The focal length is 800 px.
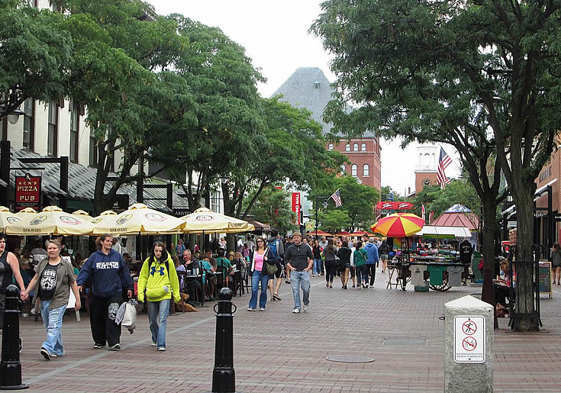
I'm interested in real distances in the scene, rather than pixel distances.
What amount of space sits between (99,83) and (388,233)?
1344cm

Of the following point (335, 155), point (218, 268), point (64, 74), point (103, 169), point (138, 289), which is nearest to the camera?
point (138, 289)

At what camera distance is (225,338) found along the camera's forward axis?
8393mm

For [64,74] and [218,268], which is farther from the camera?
[218,268]

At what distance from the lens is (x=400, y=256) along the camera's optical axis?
2966cm

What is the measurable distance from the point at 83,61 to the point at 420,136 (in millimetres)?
11590

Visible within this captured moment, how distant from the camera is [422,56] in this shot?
51.8ft

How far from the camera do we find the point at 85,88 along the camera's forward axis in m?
18.0

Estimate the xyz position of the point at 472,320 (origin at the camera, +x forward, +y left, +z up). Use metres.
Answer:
(7.80, -1.88, -1.21)

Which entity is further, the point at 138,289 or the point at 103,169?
the point at 103,169

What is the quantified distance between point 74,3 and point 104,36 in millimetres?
3282

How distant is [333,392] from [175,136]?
59.8 ft

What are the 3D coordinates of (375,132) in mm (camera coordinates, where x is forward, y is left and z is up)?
(25827, -3068, 2079)

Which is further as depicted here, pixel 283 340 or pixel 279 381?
pixel 283 340

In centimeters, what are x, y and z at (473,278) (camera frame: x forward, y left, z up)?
(3140, -761, -322)

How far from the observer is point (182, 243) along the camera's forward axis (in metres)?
29.5

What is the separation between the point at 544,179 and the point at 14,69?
45350mm

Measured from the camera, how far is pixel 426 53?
15755mm

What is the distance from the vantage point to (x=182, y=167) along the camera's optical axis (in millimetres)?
28481

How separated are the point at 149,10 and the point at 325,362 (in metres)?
17.2

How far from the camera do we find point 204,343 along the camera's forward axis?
12.7 m

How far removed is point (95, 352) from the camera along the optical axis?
11525mm

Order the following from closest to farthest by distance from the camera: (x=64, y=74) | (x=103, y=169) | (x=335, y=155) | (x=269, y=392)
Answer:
(x=269, y=392) < (x=64, y=74) < (x=103, y=169) < (x=335, y=155)
